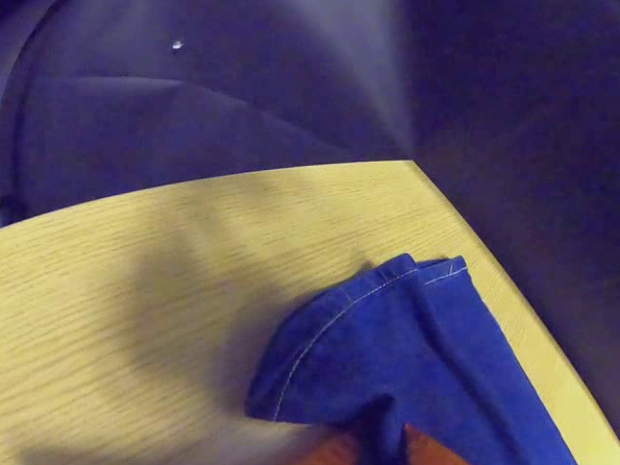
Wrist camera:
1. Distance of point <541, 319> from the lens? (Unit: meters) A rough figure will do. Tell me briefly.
Approximately 0.29 m.
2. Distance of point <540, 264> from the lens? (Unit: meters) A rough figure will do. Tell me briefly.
Approximately 0.27 m.
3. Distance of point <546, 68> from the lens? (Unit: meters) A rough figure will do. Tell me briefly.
Approximately 0.18 m.
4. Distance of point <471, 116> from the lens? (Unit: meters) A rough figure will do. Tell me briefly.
Approximately 0.26 m.
